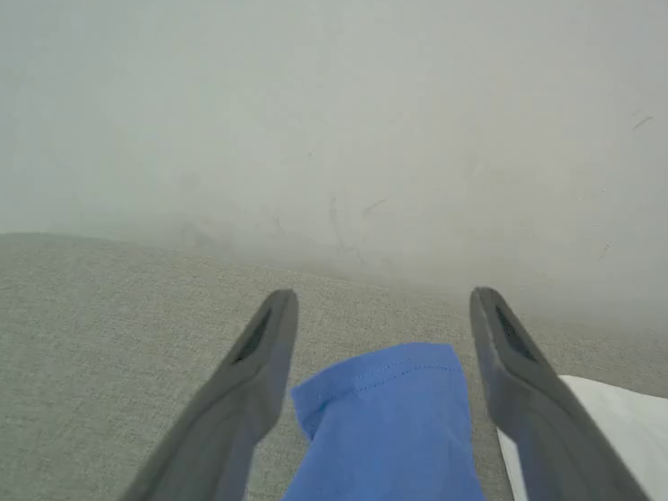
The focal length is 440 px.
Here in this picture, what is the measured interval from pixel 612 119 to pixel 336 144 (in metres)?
0.233

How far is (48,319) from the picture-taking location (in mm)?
313

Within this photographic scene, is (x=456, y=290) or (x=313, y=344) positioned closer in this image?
(x=313, y=344)

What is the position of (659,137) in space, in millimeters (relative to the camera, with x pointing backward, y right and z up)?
(-316, 258, 90)

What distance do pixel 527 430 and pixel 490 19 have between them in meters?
0.316

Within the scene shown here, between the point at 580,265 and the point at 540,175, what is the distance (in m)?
0.112

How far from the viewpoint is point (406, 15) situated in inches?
12.55

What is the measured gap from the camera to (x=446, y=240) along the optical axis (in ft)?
1.439

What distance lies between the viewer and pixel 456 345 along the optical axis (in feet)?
1.010

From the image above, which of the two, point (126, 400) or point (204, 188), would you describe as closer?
point (126, 400)

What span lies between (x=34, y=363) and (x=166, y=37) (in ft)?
0.879

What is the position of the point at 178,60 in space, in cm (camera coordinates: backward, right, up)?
(-39.8, -13.3, 16.4)

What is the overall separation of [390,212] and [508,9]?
0.208 m

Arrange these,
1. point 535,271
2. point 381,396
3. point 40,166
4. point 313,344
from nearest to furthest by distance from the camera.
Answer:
point 381,396, point 313,344, point 535,271, point 40,166

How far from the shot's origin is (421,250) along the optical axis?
0.455 meters

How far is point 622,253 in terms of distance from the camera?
1.281 ft

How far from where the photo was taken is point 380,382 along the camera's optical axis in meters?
0.251

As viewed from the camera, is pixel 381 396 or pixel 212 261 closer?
pixel 381 396

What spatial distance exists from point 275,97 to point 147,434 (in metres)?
0.276

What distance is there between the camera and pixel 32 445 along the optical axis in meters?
0.240

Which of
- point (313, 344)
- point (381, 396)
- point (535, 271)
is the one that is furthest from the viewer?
point (535, 271)

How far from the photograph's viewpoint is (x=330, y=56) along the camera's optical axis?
356mm

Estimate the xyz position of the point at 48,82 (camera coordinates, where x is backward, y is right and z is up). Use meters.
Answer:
(-0.453, -0.270, 0.160)
